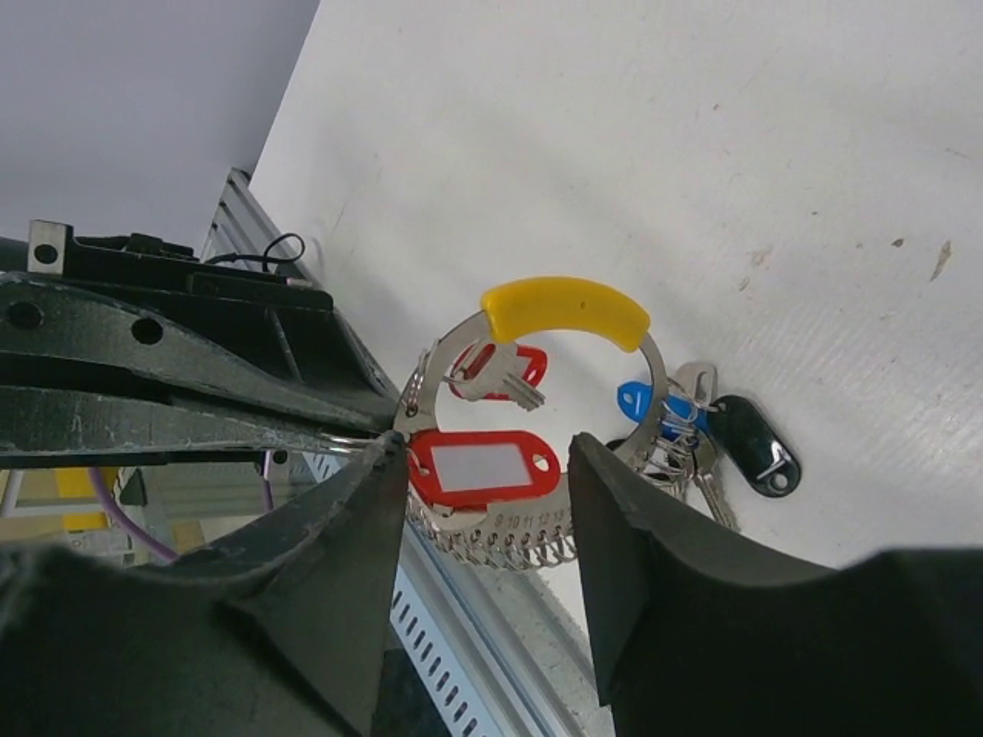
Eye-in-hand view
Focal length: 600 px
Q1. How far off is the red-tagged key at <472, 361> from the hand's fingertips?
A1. Roughly 3.7 cm.

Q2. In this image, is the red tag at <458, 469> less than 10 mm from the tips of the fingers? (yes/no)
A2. No

